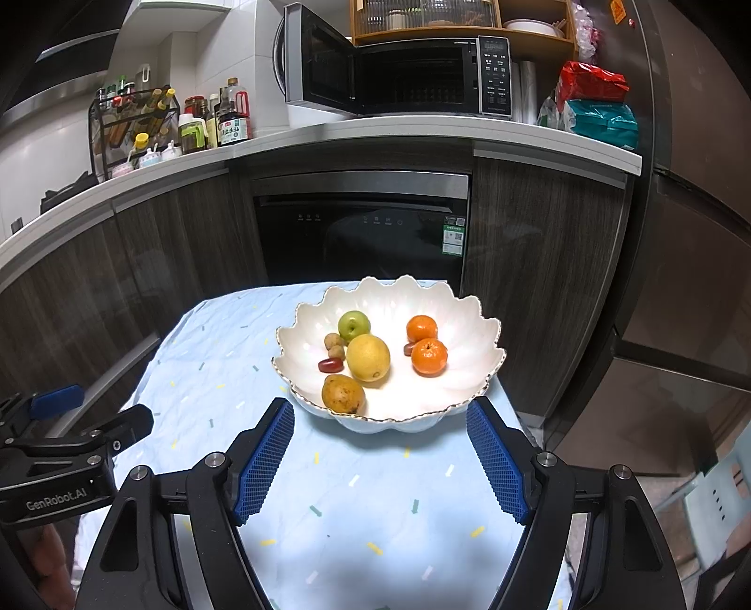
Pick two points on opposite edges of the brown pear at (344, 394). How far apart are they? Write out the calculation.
Physical span ≈ 4.6 cm
Edges: (321, 392), (365, 396)
Apparent span = √((365 − 321)² + (396 − 392)²) = 44 px
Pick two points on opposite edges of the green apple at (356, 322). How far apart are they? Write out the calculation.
Physical span ≈ 4.6 cm
Edges: (338, 333), (367, 317)
Apparent span = √((367 − 338)² + (333 − 317)²) = 33 px
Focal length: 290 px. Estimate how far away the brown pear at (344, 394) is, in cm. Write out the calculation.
Distance = focal length × physical span / apparent span = 290 × 4.6 / 44 = 30.3 cm
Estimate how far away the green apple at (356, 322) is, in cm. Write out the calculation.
Distance = focal length × physical span / apparent span = 290 × 4.6 / 33 = 40.4 cm
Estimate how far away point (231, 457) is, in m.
0.075
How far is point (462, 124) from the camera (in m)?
0.410
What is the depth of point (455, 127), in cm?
41.8
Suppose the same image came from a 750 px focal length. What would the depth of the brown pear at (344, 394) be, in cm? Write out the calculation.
Distance = focal length × physical span / apparent span = 750 × 4.6 / 44 = 78.4 cm
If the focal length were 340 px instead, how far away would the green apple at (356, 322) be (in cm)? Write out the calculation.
Distance = focal length × physical span / apparent span = 340 × 4.6 / 33 = 47.4 cm
